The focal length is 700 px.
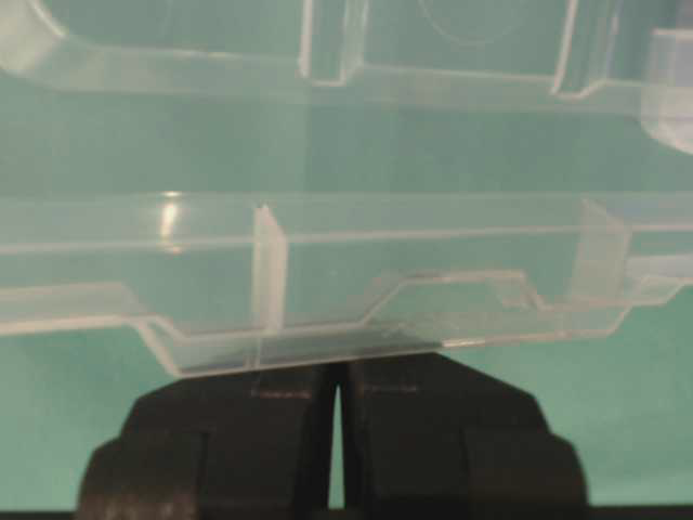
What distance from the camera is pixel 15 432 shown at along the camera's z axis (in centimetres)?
30.1

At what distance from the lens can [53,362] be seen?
294 millimetres

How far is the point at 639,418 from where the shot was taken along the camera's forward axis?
1.155 feet

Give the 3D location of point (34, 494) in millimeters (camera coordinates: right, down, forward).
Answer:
(-136, 99, 311)

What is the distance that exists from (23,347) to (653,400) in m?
0.294

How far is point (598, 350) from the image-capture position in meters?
0.337

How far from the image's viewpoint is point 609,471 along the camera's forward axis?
1.178 ft

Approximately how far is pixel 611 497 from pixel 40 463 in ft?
0.918

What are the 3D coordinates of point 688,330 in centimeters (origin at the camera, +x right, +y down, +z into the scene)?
(16.7, 2.9, 34.0)

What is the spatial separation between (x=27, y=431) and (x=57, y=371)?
1.26 inches

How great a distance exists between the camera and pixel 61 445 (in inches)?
12.09

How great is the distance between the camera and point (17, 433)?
11.86 inches

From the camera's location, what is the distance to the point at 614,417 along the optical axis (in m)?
0.349

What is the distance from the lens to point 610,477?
0.360 metres

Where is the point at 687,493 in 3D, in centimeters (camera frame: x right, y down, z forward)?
(18.2, 11.8, 37.1)
